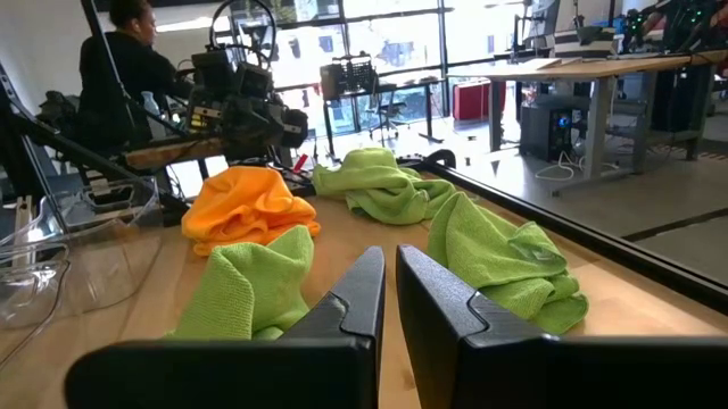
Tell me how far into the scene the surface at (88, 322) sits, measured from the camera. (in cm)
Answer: roughly 42.6 cm
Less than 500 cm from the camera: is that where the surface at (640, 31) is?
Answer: yep
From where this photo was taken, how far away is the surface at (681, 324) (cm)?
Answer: roughly 31.3 cm
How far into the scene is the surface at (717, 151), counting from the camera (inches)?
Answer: roughly 122.8 in
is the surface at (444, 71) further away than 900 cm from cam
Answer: nope
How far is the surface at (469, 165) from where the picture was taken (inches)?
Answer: roughly 142.9 in
